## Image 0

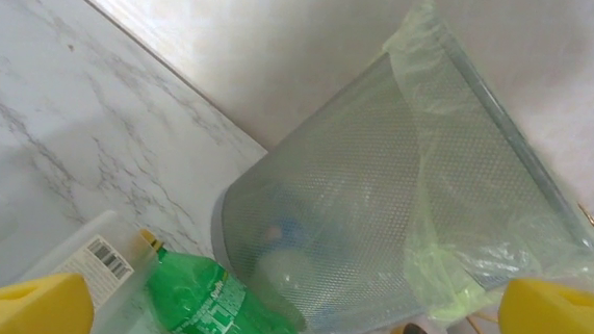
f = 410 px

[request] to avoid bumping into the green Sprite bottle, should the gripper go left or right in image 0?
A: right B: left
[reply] A
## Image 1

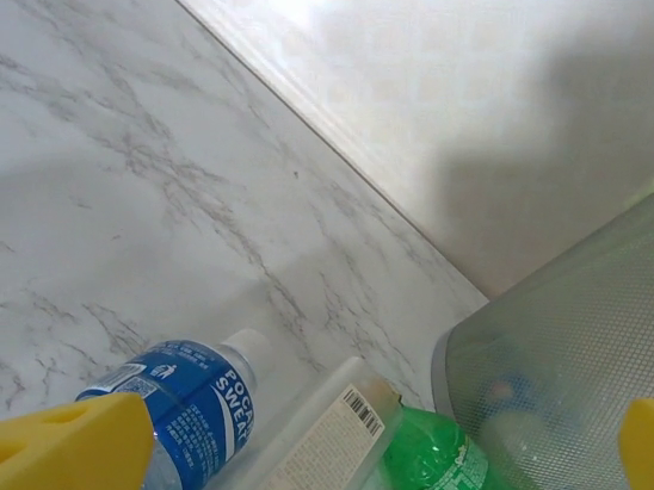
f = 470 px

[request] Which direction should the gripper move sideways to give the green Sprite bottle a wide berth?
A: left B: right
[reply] A
